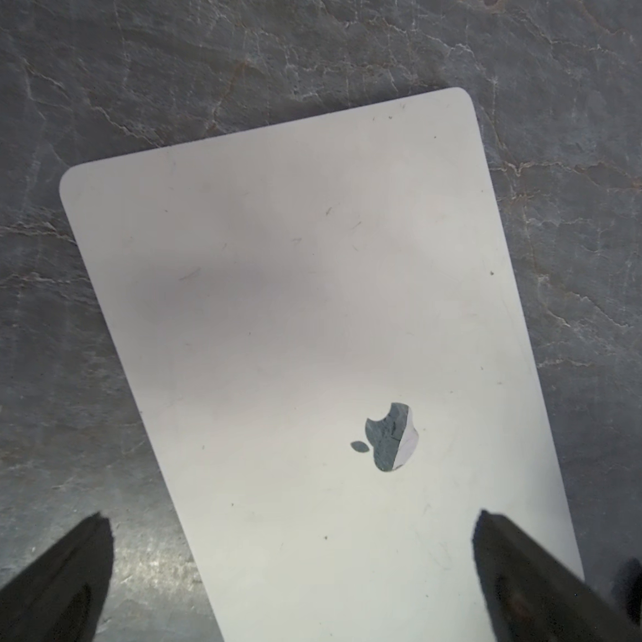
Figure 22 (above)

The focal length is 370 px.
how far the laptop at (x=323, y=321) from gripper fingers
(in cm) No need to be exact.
About 11cm straight-line.
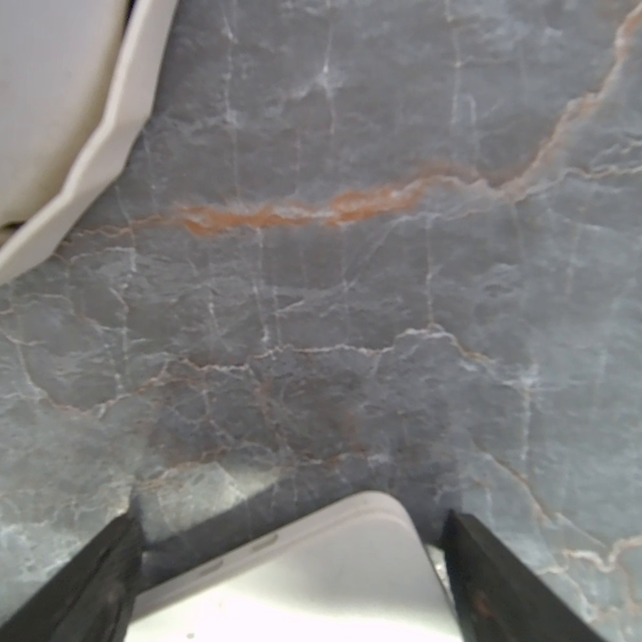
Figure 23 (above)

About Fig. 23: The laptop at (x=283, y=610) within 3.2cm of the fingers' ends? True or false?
True.
